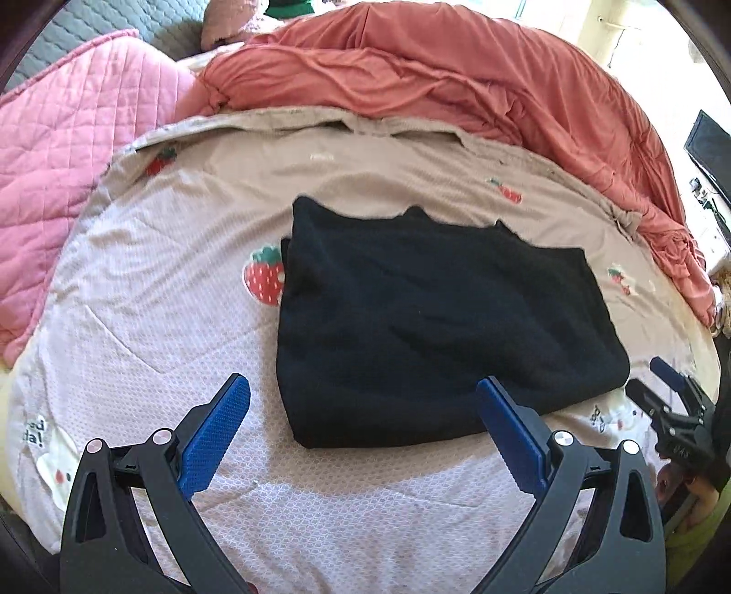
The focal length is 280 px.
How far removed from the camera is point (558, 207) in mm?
450

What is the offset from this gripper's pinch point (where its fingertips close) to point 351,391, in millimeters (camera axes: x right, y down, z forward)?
(-8, 27, 54)

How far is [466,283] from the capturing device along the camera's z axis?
25.3 centimetres

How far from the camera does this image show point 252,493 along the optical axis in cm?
14.4

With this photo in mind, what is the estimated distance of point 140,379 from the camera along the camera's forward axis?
171 millimetres

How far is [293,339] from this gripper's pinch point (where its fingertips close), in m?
0.089

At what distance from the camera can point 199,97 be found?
0.416 metres

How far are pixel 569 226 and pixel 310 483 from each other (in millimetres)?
576

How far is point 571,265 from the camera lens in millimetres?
325

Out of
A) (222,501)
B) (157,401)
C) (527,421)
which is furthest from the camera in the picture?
(157,401)

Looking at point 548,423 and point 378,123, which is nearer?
point 548,423

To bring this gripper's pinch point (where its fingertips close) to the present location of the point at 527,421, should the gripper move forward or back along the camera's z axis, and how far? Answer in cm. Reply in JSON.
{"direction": "back", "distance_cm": 5.7}

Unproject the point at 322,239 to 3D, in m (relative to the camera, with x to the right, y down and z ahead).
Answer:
(-0.037, -0.055, 0.245)

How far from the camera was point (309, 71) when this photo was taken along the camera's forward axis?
0.398 metres

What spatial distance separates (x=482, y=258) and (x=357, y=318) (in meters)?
0.157

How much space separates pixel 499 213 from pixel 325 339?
0.346 m

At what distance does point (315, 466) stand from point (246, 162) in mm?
383

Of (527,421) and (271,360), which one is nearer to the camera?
(527,421)

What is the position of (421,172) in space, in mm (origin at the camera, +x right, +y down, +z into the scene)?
(88, -195, 387)

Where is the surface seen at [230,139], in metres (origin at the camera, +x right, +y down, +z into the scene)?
(-0.202, -0.246, 0.342)

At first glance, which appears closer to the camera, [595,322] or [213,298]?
[213,298]

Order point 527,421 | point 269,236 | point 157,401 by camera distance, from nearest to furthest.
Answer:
point 527,421 < point 157,401 < point 269,236

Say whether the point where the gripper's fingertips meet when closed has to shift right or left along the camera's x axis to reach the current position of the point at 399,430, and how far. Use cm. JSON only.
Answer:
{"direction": "right", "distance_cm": 2.5}

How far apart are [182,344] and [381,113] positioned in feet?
1.631

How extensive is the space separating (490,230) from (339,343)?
23.8cm

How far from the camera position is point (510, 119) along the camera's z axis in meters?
0.506

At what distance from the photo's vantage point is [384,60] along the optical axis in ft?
1.355
